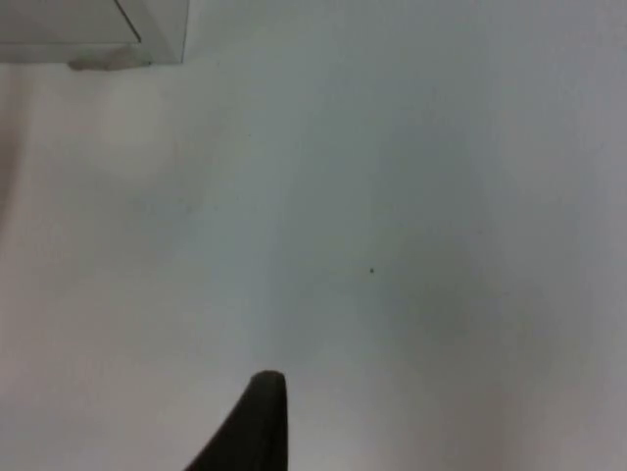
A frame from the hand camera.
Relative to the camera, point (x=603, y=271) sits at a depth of 32.5 cm.
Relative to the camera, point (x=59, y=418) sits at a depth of 32.7 cm.
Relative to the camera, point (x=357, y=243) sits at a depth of 33.9 cm.
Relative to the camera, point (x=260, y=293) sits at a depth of 33.5 cm.
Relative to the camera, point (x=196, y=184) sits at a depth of 35.4 cm.
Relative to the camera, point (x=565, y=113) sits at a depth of 34.8 cm.
